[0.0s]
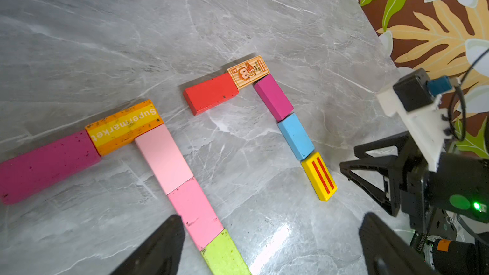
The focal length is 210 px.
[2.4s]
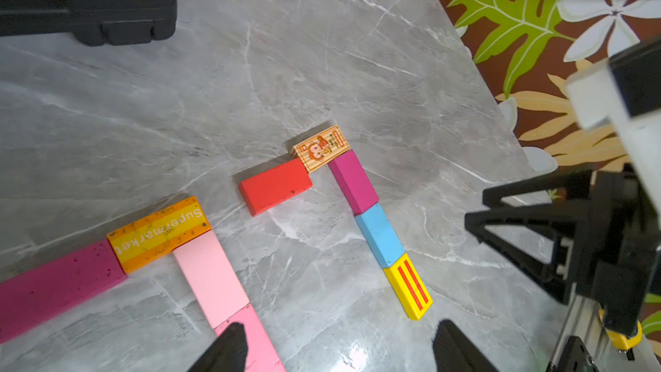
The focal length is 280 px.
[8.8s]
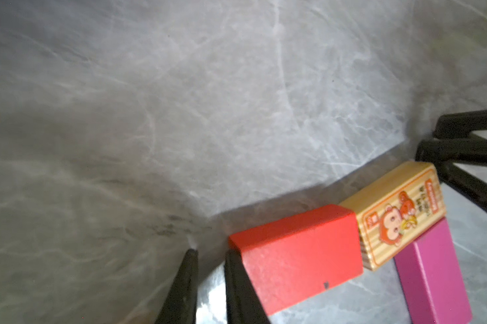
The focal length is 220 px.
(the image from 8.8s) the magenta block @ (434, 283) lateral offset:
0.121 meters right
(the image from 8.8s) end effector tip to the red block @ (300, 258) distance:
0.039 meters
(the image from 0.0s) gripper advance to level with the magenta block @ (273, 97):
0.213 meters
